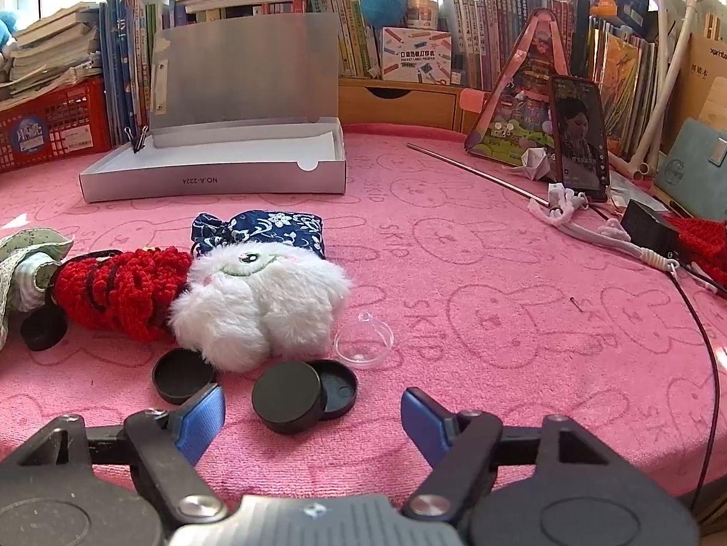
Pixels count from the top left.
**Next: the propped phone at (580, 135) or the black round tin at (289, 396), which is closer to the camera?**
black round tin

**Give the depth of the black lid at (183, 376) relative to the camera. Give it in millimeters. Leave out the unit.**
190

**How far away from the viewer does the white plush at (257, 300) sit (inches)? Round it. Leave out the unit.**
8

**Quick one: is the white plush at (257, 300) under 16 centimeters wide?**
yes

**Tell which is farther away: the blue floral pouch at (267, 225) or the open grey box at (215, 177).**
open grey box

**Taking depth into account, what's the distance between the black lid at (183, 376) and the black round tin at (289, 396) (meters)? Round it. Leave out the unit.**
0.06

